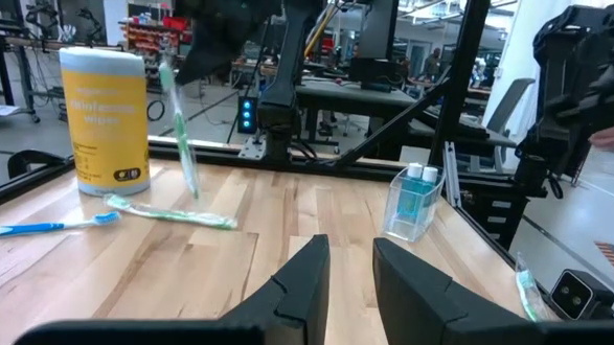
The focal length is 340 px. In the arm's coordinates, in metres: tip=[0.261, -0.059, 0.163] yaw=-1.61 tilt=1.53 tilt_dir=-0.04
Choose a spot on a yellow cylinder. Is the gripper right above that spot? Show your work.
Yellow cylinder: pixel (105, 116)
Going straight down, the gripper lands: below the picture
Offset right in the picture ≈ -0.285 m
Offset up in the picture ≈ 0.339 m
Picture right, in the arm's axes = (cos(yaw), sin(yaw)) = (cos(-1.61), sin(-1.61)) = (-0.039, -0.999)
Picture up, in the arm's axes = (-sin(yaw), cos(yaw)) = (0.999, -0.039)
Move = offset right × picture right + offset up × picture up = -0.285 × (-0.039, -0.999) + 0.339 × (0.999, -0.039) = (0.350, 0.271) m
Target = tip + move = (0.261, -0.059) + (0.350, 0.271) = (0.611, 0.212) m
Distance to move = √(0.350² + 0.271²) = 0.443 m
Lined up (within 0.02 m)? 0.443 ≥ 0.02, so no
